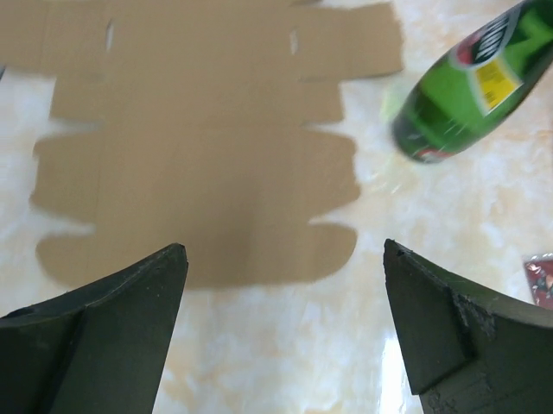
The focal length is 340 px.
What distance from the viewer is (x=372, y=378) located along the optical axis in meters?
0.258

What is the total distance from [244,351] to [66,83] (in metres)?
0.279

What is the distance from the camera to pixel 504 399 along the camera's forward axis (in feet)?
0.226

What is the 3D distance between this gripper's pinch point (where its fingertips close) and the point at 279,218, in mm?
136

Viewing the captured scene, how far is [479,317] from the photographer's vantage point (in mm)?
74

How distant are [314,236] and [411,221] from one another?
0.290 feet

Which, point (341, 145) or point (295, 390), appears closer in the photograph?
point (295, 390)

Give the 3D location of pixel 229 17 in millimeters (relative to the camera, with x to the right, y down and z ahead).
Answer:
(-52, -190, 335)

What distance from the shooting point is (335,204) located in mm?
293

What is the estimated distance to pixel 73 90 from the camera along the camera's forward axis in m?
0.297

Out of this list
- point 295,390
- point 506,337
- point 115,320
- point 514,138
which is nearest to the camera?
point 506,337

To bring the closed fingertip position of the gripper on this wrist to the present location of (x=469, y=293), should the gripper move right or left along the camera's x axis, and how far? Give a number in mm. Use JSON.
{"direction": "right", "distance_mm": 49}

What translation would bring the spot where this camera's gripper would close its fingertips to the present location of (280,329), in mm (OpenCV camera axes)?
(-1, 75, 112)

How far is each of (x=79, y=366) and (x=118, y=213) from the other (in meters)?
0.220

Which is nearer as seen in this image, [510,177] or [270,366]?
[270,366]

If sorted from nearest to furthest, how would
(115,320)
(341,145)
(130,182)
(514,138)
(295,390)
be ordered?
(115,320) → (295,390) → (130,182) → (341,145) → (514,138)

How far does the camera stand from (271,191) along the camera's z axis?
0.953 feet

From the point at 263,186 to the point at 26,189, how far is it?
19.3 centimetres

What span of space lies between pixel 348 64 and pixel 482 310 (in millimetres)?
308

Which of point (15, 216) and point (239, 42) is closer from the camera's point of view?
point (15, 216)

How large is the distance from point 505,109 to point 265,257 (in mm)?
200

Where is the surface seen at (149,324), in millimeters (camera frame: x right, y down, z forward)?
(-43, 38, 109)

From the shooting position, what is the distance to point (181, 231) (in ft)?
0.898

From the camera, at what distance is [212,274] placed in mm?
267

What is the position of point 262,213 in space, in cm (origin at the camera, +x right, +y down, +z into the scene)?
(-1.6, 0.5, 28.4)

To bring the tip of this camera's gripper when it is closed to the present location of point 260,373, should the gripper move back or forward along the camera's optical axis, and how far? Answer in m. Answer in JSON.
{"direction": "forward", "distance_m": 0.102}

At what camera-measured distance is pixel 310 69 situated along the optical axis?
0.328 metres
